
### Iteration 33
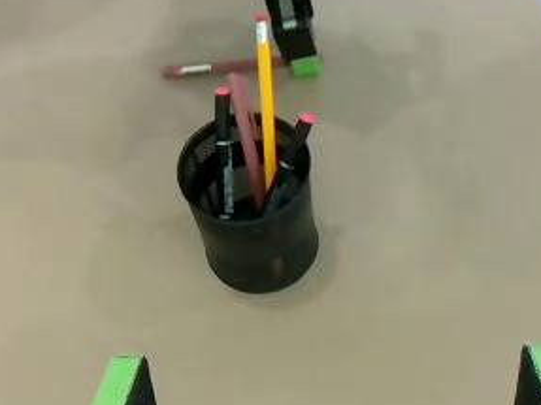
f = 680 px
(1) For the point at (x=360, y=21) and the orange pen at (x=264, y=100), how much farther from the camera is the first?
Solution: Around 190 mm.
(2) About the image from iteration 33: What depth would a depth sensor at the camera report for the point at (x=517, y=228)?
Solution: Around 481 mm.

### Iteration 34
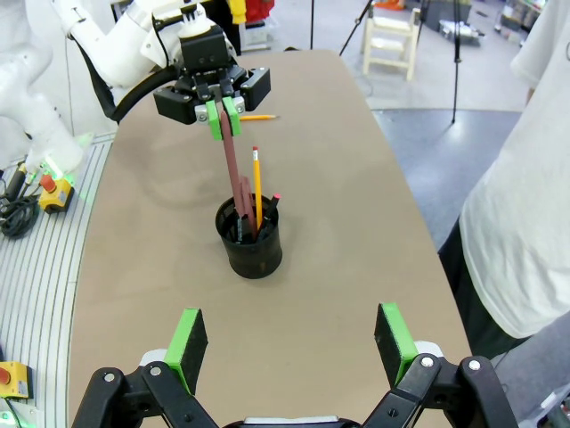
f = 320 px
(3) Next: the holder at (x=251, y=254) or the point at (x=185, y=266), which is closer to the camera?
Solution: The holder at (x=251, y=254).
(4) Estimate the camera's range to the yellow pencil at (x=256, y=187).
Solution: Around 416 mm.

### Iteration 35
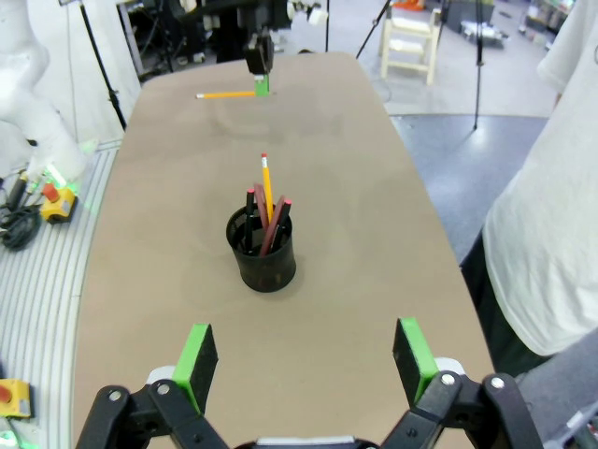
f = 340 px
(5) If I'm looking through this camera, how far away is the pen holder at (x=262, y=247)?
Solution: Around 431 mm.
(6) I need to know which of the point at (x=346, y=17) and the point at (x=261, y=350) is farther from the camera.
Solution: The point at (x=346, y=17).
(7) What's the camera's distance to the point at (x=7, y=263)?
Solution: Around 660 mm.

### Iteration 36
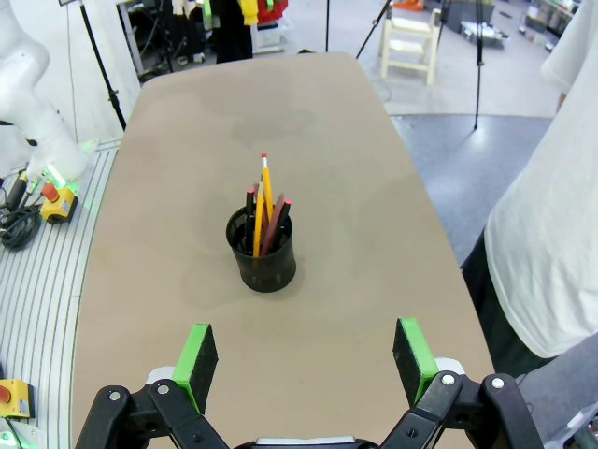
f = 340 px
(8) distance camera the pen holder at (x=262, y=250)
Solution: Around 433 mm.
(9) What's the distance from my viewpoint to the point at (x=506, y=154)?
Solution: Around 1957 mm.
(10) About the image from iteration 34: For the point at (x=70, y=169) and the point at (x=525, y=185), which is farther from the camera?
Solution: The point at (x=70, y=169).

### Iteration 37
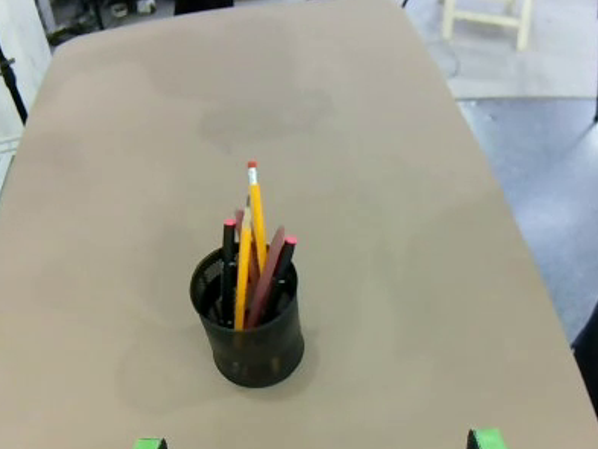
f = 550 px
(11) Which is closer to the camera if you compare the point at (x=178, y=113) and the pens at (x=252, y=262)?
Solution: The pens at (x=252, y=262).
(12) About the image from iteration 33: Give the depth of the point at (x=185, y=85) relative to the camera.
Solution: Around 588 mm.
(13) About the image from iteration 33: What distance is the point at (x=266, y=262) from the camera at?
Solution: Around 440 mm.
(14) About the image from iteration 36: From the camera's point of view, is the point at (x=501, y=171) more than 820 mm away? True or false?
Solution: True.
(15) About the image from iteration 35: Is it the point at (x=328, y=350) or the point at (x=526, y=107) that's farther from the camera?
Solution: The point at (x=526, y=107).
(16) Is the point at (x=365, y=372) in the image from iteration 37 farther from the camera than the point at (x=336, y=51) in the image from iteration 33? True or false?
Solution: False.
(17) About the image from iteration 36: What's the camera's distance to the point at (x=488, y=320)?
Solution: Around 635 mm.
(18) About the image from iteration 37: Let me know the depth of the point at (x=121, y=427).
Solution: Around 437 mm.
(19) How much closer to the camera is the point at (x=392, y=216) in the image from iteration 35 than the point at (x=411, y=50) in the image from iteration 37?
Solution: 267 mm.
